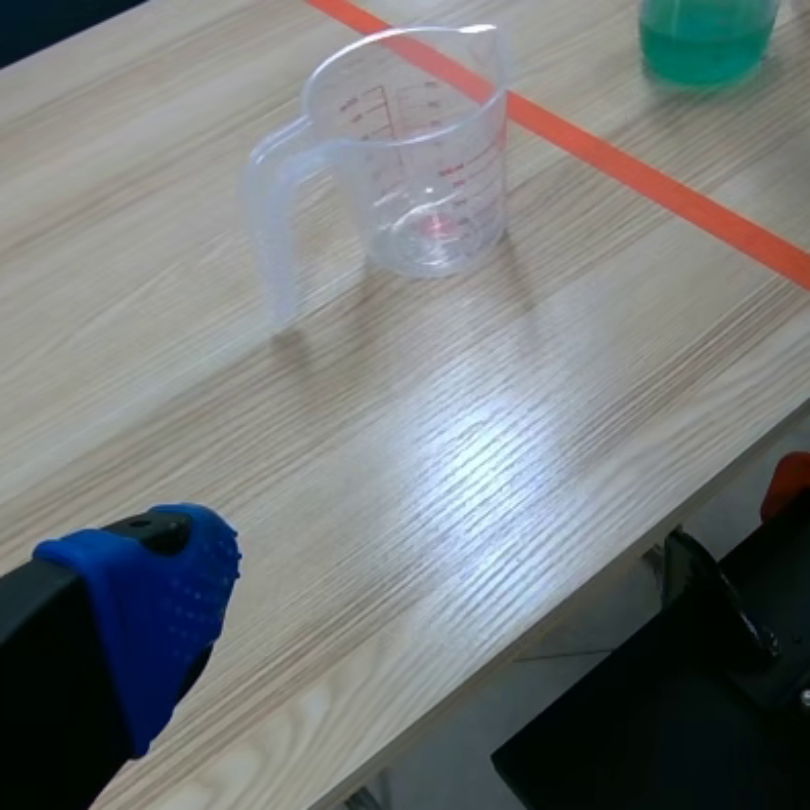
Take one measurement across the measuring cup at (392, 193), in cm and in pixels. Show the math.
Actual size ≈ 10.8 cm
Opposite edges: (349, 46), (416, 276)
Size in the image = √((416 − 349)² + (276 − 46)²) = 240 px
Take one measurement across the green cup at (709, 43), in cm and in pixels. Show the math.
Actual size ≈ 7.1 cm
Opposite edges: (640, 43), (767, 43)
Size in the image = 767 − 640 = 127 px
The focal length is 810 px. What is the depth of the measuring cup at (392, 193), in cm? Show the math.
Depth = focal length × actual size ÷ size in the image = 810 × 10.8 ÷ 240 = 36.5 cm
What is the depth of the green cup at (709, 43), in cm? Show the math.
Depth = focal length × actual size ÷ size in the image = 810 × 7.1 ÷ 127 = 45.3 cm
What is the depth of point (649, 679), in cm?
51.1
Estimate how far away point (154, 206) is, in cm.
46.9
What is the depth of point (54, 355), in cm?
40.8
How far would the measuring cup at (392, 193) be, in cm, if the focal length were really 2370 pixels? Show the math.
Depth = focal length × actual size ÷ size in the image = 2370 × 10.8 ÷ 240 = 106.7 cm
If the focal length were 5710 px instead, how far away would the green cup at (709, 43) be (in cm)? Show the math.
Depth = focal length × actual size ÷ size in the image = 5710 × 7.1 ÷ 127 = 319.2 cm
